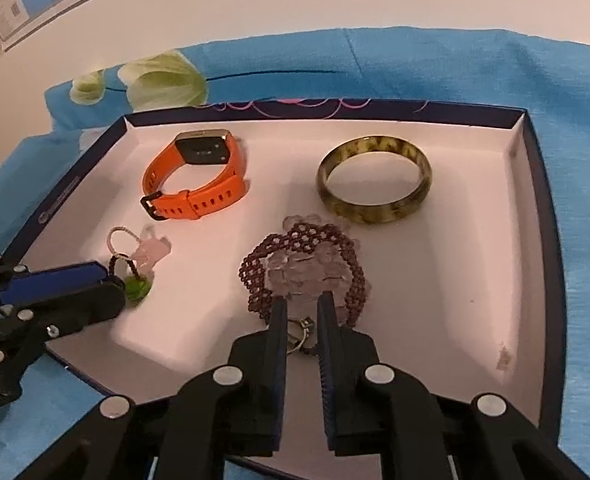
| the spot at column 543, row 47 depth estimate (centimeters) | 18.1 |
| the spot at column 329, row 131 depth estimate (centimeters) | 21.4 |
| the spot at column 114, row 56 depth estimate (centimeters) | 34.9 |
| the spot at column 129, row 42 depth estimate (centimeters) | 32.8 |
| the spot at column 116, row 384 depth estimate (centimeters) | 14.8 |
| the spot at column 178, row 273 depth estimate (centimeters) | 18.3 |
